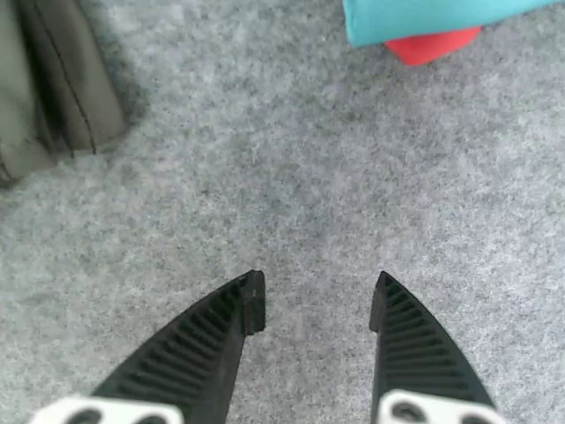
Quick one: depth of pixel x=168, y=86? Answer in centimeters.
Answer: 13.0 centimeters
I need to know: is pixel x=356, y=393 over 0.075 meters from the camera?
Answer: yep
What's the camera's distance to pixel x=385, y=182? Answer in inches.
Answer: 5.7 inches
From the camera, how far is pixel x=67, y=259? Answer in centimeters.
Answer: 13.5 centimeters
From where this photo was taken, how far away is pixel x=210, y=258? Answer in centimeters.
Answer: 14.1 centimeters
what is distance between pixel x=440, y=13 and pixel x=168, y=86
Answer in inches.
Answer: 3.3 inches
